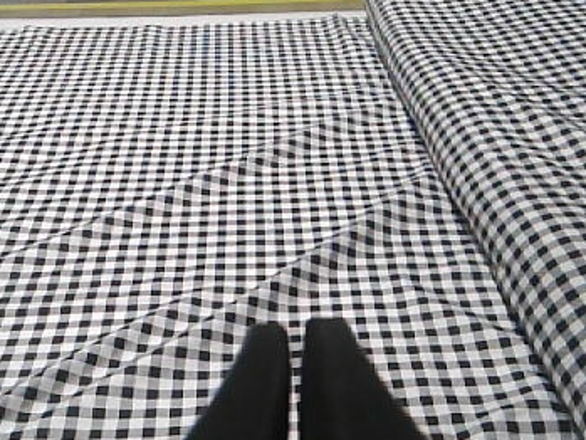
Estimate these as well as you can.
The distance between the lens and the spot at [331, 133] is 107.9cm.
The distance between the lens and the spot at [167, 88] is 121.7cm.
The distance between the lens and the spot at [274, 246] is 88.1cm.
